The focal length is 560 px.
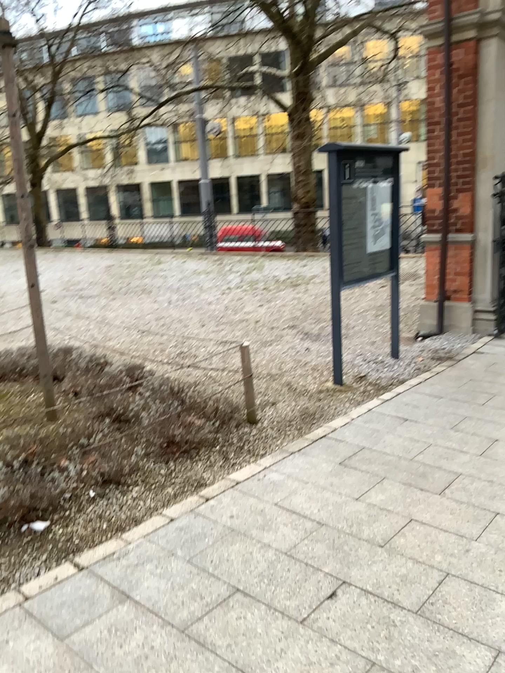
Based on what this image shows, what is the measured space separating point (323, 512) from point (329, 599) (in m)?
0.62

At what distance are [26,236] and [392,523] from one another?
9.10 feet

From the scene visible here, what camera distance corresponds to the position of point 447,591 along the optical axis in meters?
2.13

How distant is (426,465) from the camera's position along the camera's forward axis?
3168 mm

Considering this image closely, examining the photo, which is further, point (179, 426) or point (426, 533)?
point (179, 426)

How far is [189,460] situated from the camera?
11.2 ft

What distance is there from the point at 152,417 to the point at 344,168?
8.71 feet

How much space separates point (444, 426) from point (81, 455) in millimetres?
2323

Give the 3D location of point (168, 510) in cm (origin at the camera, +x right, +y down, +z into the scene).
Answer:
(-42, 91, 281)

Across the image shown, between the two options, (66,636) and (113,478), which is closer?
(66,636)

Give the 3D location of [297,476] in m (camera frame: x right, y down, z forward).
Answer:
(0.26, 0.82, 3.12)

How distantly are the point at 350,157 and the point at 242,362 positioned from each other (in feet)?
6.61

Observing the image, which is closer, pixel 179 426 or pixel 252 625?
pixel 252 625

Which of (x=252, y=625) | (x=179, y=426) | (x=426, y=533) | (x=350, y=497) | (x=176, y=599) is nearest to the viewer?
(x=252, y=625)

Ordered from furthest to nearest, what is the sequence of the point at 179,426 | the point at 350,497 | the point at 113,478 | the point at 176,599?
the point at 179,426 > the point at 113,478 > the point at 350,497 > the point at 176,599

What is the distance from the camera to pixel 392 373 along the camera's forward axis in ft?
16.2

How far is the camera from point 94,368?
4.45 metres

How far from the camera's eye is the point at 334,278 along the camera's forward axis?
465 centimetres

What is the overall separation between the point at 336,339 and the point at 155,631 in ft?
10.0

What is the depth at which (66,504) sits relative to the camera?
2.83 meters

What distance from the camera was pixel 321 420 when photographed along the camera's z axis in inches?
156

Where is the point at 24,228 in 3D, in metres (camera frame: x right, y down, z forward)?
(-1.47, -0.65, 3.60)

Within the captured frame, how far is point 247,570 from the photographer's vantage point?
7.52ft
